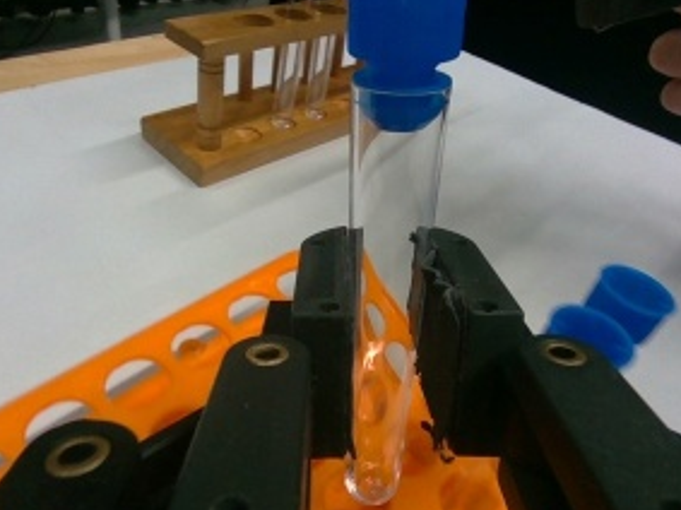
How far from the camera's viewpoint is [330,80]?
0.41 metres

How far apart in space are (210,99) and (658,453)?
0.931ft

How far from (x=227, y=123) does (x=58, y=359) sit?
0.19m

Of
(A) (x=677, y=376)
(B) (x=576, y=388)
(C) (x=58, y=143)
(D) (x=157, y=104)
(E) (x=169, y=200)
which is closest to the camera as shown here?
(B) (x=576, y=388)

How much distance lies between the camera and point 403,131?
0.07 metres

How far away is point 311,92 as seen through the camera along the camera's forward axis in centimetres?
36.1

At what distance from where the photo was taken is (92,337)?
0.22 m

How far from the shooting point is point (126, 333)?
0.734 ft

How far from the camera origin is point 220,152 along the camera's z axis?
314mm

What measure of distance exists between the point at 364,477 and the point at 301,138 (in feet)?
0.91

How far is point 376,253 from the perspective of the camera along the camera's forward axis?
0.248 feet

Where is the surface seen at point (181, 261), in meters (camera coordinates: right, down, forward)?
(-0.080, 0.003, 0.262)

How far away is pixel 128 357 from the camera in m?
0.16

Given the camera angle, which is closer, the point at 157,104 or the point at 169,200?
the point at 169,200

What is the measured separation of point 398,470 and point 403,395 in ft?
0.07

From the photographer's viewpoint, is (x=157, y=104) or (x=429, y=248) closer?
(x=429, y=248)

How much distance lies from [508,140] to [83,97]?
1.063 ft

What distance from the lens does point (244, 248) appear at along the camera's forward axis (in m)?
0.28

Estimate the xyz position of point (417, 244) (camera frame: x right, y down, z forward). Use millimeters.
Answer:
(11, -2, 75)

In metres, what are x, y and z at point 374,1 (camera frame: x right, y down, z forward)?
(0.004, -0.028, 0.057)

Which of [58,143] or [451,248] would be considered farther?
[58,143]

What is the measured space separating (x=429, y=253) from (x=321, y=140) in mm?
301

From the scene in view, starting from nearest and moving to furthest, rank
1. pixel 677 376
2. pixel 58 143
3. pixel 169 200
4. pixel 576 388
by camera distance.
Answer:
pixel 576 388
pixel 677 376
pixel 169 200
pixel 58 143
